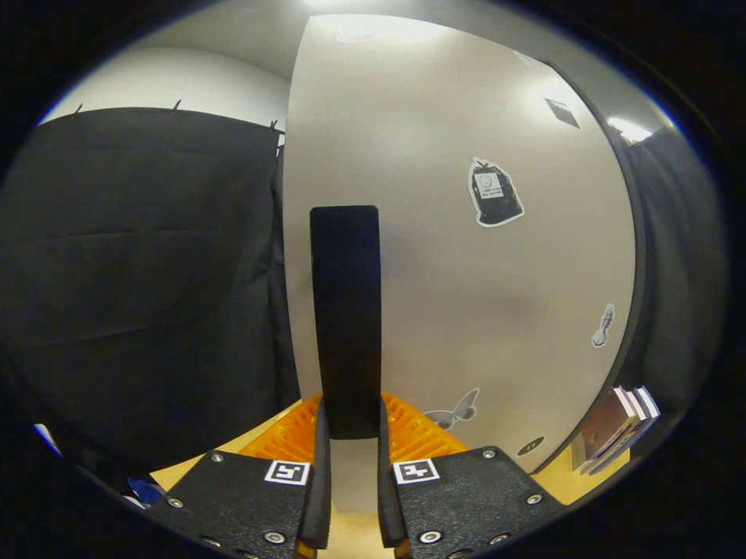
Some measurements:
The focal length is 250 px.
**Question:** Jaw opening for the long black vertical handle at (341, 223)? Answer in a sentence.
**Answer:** I'd estimate 29 millimeters.

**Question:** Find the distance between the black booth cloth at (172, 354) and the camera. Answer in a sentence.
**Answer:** The depth is 732 millimeters.

